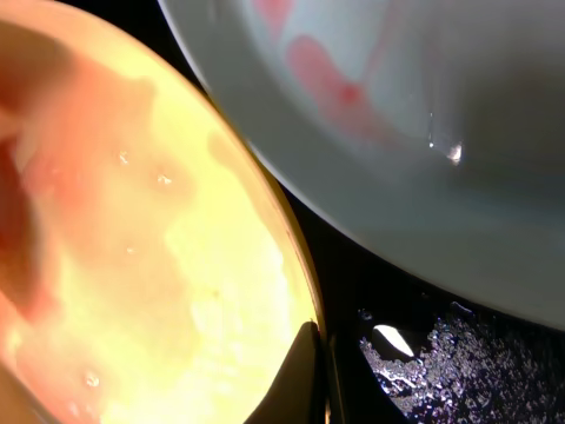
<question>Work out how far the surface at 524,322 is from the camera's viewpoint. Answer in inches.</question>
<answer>About 3.4 inches.</answer>
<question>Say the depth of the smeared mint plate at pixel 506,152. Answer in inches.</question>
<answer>Maybe 3.2 inches.</answer>
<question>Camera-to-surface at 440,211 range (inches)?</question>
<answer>I'd estimate 3.3 inches.</answer>
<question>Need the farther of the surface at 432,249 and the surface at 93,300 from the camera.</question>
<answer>It would be the surface at 93,300.</answer>
